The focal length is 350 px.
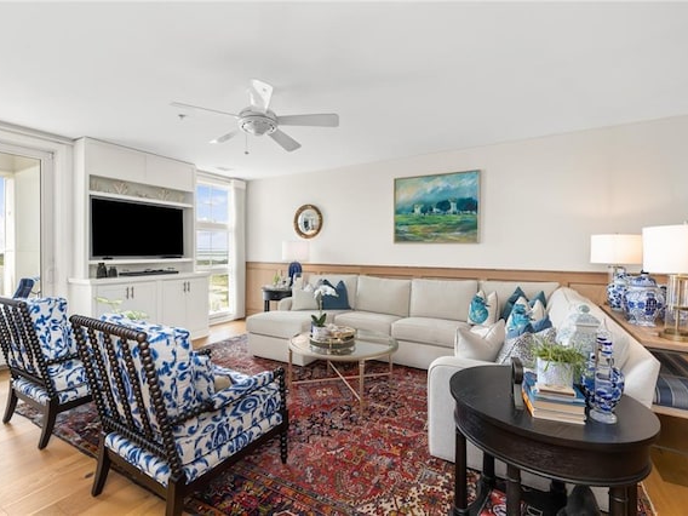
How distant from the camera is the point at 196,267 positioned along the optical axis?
5.54 m

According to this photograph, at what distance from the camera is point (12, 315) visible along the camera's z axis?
2.15m

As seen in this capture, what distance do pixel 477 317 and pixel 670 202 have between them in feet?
6.82

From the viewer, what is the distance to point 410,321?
387 centimetres

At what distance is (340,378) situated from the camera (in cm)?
328

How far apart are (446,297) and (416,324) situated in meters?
0.58

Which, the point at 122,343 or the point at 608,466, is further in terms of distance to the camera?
the point at 122,343

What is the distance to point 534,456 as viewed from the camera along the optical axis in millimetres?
1216

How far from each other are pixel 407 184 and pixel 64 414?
428 centimetres

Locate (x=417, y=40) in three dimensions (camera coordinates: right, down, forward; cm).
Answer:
(44, -130, 212)

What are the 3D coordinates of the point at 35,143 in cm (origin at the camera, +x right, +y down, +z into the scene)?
(-330, -122, 363)

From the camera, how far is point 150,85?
2.62 meters

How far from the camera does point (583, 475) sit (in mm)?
1165

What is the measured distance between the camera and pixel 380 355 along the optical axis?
2775mm

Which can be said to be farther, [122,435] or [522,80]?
[522,80]

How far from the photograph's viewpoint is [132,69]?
7.86ft

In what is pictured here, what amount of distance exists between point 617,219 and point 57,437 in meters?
5.15

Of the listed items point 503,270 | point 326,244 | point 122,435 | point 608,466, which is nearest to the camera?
point 608,466

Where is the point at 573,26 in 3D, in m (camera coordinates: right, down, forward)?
(1.28, -1.30, 2.02)

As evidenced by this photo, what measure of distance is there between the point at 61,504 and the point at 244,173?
478 centimetres

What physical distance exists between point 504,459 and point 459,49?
2236 mm

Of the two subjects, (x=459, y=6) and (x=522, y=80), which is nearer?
(x=459, y=6)

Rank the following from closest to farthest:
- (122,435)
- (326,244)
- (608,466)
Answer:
(608,466) < (122,435) < (326,244)
